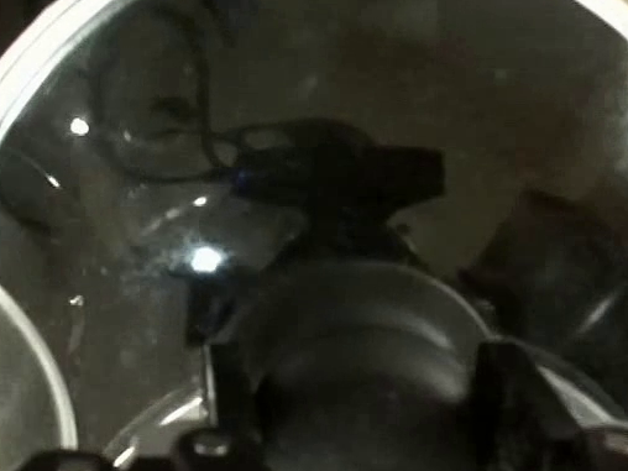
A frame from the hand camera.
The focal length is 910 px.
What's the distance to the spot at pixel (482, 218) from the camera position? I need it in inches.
7.8
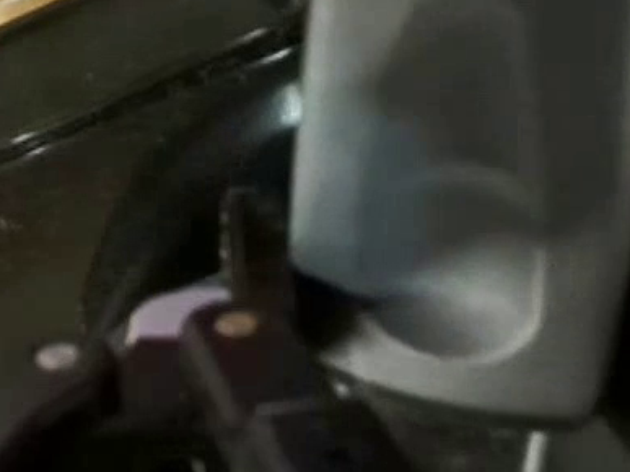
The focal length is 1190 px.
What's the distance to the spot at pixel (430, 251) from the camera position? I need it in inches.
6.2
